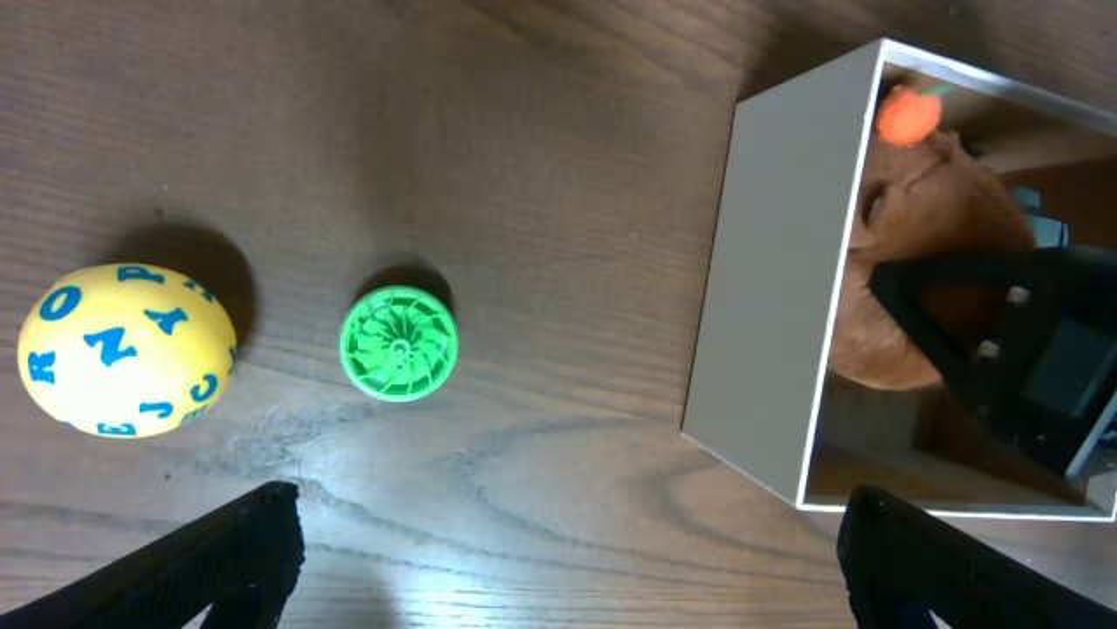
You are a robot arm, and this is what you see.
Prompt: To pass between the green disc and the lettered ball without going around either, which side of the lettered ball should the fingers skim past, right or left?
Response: right

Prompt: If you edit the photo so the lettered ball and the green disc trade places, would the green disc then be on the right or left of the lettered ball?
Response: left

